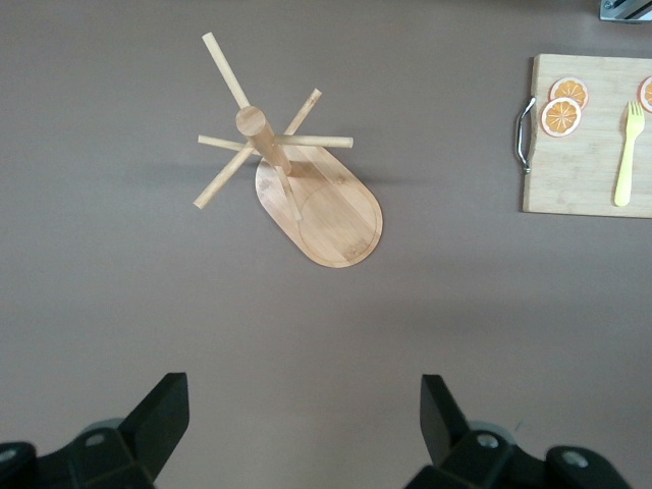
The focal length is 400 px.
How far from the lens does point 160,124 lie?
0.601 metres

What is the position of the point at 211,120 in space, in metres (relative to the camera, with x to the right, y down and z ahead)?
(-0.180, -0.196, 0.602)

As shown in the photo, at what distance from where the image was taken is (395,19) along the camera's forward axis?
1.961ft

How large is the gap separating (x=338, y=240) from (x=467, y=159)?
23.7 centimetres

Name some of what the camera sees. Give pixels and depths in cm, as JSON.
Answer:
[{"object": "board", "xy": [587, 162], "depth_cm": 60.2}, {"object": "rack", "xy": [294, 183], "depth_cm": 60.0}]

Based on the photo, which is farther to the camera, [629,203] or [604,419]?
[604,419]

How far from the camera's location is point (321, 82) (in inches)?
23.69

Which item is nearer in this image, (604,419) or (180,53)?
(180,53)

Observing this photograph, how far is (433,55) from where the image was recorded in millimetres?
602

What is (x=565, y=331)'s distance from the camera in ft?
2.086

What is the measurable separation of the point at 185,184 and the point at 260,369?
12.29 inches

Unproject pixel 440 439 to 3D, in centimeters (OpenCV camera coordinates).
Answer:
(3.5, 6.0, 12.3)

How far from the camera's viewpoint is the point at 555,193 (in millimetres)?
604

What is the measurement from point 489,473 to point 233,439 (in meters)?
0.633

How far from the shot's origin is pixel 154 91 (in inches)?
23.52

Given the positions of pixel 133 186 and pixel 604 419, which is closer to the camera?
pixel 133 186

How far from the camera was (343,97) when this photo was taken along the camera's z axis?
604mm

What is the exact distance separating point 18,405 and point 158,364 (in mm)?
233
